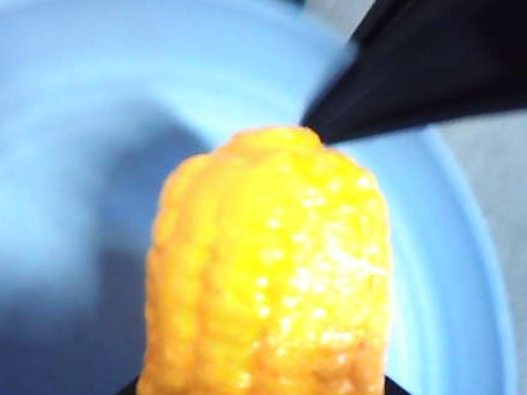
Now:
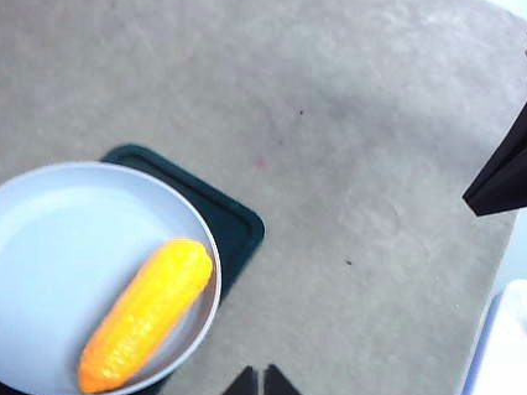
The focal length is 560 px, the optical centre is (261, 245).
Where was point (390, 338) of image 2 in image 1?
[485, 187]
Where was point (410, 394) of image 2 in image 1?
[509, 273]
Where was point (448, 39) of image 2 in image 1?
out of view
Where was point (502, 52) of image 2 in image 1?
out of view
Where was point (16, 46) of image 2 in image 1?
out of view
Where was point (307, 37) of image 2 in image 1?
out of view
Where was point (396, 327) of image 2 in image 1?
[494, 170]
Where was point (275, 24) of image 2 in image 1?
out of view
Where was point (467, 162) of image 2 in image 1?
out of view
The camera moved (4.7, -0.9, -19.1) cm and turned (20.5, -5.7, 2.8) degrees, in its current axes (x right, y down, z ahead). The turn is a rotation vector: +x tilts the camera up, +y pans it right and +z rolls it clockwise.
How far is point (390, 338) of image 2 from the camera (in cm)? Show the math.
Same point in image 1: (485, 187)
Lens distortion: small
Without the rotation = (485, 187) rotated by (-20.5, 5.7, -2.8) degrees = (561, 379)
Shift in x = 561 - 390 = 171 px
Pixels from centre = 561 - 261 = 300 px
Depth = (focal length * move right - pixels from centre * move ahead) / shift = (560 * 4.7 - 300 * (-19.1)) / 171 = (2632 - (-5730)) / 171 = 8362 / 171 = 48.9 cm
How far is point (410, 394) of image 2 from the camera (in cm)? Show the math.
Same point in image 1: (509, 273)
Lens distortion: small
Without the rotation = (509, 273) rotated by (-20.5, 5.7, -2.8) degrees = (611, 479)
Shift in x = 611 - 410 = 201 px
Pixels from centre = 611 - 261 = 350 px
Depth = (focal length * move right - pixels from centre * move ahead) / shift = (560 * 4.7 - 350 * (-19.1)) / 201 = (2632 - (-6685)) / 201 = 9317 / 201 = 46.4 cm
